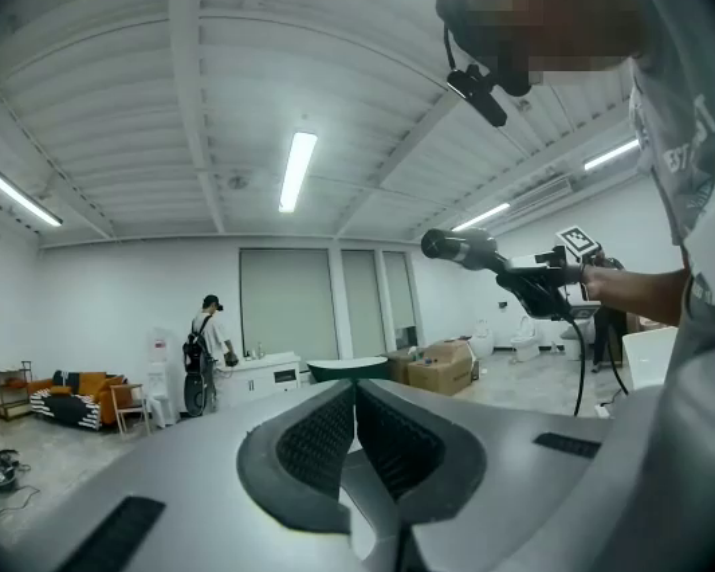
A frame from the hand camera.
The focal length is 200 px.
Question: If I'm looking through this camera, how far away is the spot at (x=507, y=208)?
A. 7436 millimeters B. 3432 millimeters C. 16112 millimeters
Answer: B

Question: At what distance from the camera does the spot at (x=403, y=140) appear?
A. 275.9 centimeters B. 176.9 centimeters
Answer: B

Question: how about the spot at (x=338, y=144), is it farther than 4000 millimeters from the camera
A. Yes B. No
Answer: B

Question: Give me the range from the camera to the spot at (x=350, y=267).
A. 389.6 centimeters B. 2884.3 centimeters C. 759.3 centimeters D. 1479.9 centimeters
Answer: A

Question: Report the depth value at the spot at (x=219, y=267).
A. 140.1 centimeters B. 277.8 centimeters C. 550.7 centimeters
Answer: B

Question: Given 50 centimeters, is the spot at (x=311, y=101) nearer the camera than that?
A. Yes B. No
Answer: B

